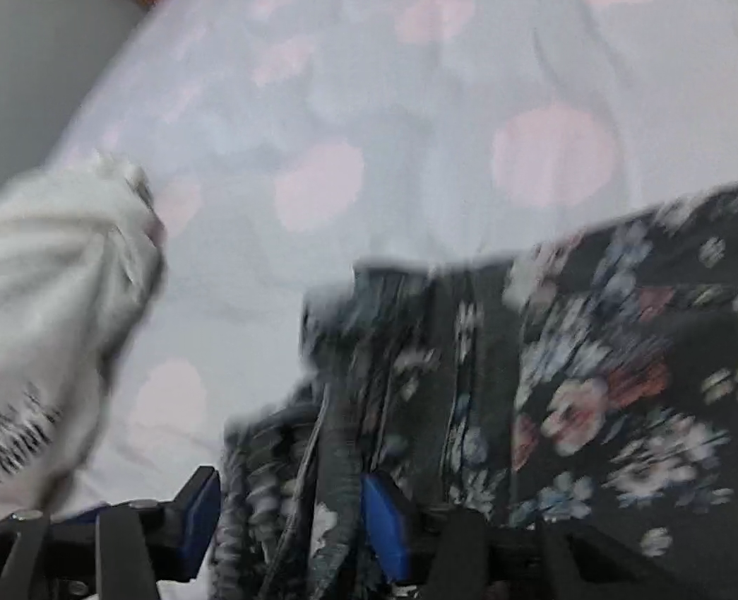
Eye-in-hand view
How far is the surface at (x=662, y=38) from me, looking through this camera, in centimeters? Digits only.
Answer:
26
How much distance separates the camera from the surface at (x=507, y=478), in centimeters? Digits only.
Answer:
16
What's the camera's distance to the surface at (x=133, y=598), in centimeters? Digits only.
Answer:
6
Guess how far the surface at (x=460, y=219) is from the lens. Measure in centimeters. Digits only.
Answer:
27
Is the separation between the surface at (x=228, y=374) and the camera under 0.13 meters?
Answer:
nope
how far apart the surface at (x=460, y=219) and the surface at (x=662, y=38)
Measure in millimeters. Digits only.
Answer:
186
